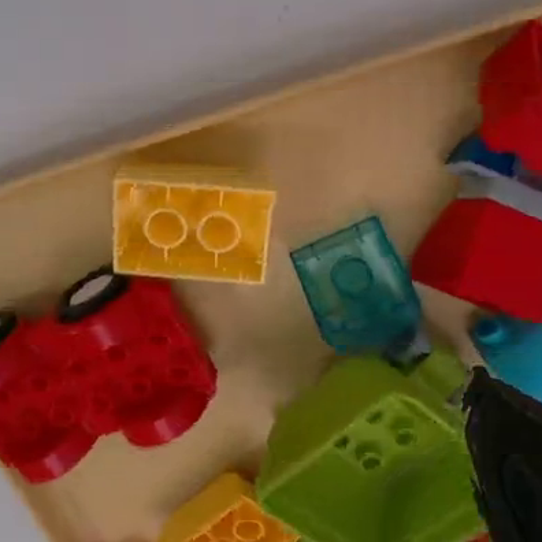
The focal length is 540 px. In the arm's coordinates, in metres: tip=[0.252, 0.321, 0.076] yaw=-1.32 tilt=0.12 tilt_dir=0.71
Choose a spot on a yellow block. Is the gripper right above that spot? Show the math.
Yellow block: pixel (193, 225)
Spot straight below the gripper: (220, 248)
Offset right in the picture ≈ -0.008 m
Offset up in the picture ≈ 0.006 m
Picture right, in the arm's axes = (cos(yaw), sin(yaw)) = (cos(-1.32), sin(-1.32)) = (0.248, -0.969)
Picture up, in the arm's axes = (-sin(yaw), cos(yaw)) = (0.969, 0.248)
Move = offset right × picture right + offset up × picture up = -0.008 × (0.248, -0.969) + 0.006 × (0.969, 0.248) = (0.004, 0.009) m
New position = tip + move = (0.252, 0.321) + (0.004, 0.009) = (0.256, 0.330) m
Length of the move = √(0.004² + 0.009²) = 0.010 m
Lined up (within 0.02 m)? 0.010 < 0.02, so yes
